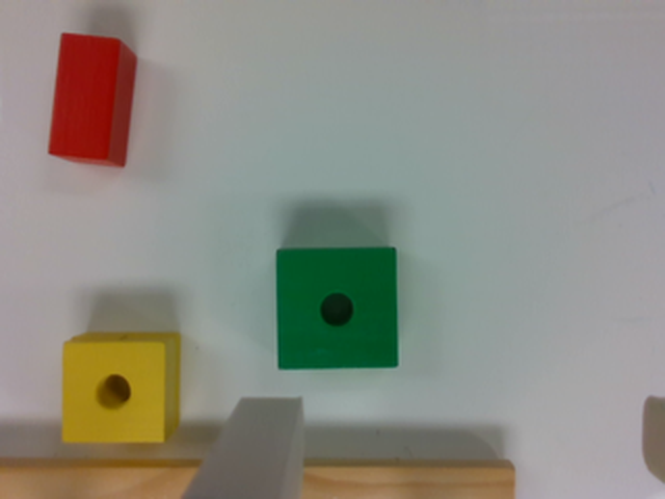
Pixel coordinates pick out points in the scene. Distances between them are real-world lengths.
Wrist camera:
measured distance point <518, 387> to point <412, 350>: 0.060 m
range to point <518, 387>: 0.344 m
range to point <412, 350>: 0.343 m
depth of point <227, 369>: 0.342 m
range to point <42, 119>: 0.340 m
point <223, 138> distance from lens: 0.341 m
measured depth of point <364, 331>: 0.313 m
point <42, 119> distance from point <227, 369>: 0.164 m
